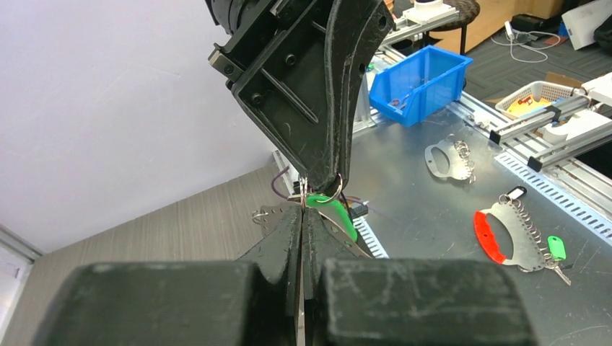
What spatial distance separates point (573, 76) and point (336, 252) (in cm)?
286.9

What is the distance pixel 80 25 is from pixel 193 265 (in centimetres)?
76.5

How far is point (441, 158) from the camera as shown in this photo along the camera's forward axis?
2.466 ft

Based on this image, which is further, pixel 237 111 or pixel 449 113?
pixel 449 113

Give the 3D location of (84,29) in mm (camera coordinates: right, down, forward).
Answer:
(-432, -285, 603)

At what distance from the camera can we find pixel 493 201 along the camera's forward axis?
63.5 cm

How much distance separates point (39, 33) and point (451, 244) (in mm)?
879

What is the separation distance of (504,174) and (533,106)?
1.161m

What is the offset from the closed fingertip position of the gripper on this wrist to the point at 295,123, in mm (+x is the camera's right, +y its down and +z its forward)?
(-3, -46, 21)

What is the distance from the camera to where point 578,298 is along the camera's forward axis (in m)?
0.479

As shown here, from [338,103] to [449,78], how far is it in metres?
0.795

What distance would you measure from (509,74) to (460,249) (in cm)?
235.5

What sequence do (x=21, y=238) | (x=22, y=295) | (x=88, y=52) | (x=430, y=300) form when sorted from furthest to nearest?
1. (x=21, y=238)
2. (x=22, y=295)
3. (x=88, y=52)
4. (x=430, y=300)

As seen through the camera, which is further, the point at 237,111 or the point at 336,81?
the point at 237,111

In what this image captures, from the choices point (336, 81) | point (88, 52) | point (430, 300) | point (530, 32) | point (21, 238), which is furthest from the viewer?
point (530, 32)

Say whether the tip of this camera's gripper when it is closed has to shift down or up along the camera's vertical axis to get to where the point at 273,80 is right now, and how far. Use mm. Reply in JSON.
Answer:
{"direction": "up", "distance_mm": 71}

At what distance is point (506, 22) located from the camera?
285.0 centimetres

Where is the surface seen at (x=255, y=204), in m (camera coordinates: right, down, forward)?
(-0.128, 0.075, 0.798)

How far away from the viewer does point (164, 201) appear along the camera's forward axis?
89.4cm

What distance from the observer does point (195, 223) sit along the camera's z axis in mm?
802

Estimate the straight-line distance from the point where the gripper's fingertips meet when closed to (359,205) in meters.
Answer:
0.577

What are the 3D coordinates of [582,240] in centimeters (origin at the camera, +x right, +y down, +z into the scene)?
(48.4, 11.4, 53.9)

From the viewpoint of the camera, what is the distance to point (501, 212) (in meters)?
0.608

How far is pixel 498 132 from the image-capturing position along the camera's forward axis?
735mm

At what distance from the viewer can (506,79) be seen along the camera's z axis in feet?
7.575

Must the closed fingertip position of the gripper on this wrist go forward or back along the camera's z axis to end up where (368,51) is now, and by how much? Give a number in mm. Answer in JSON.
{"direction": "forward", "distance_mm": 35}
